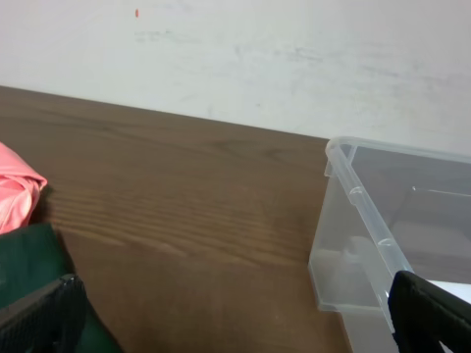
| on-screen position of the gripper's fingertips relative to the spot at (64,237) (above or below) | Below. |
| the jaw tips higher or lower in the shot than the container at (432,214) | Lower. |
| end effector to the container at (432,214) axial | 20 centimeters. |
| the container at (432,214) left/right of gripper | Right. |
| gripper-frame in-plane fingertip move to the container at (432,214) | 21 centimeters to the right and 10 centimeters down. |
